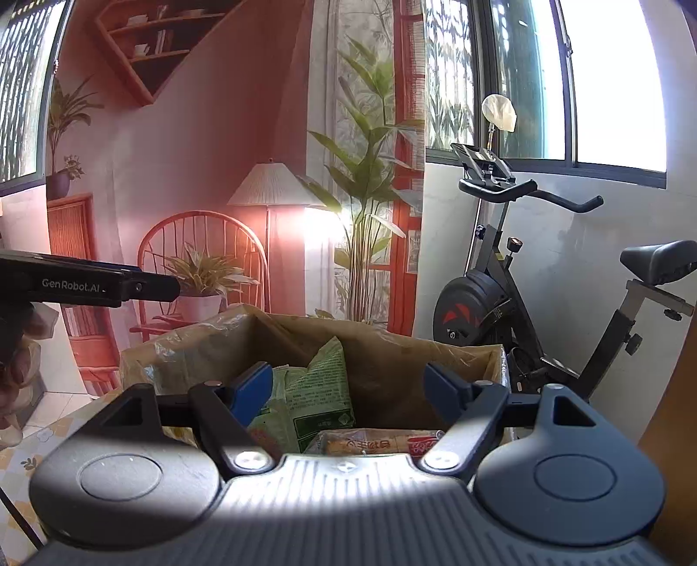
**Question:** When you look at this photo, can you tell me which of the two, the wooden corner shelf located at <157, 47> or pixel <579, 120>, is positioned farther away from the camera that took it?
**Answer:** pixel <579, 120>

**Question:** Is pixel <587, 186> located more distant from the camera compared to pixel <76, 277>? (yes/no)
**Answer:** Yes

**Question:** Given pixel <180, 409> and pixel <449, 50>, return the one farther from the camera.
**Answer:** pixel <449, 50>

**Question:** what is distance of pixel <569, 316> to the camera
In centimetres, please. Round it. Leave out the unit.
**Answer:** 100

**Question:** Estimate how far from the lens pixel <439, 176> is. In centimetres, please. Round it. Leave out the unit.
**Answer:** 133

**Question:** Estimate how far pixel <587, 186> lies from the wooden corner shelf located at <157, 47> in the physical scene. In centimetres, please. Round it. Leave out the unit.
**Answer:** 144

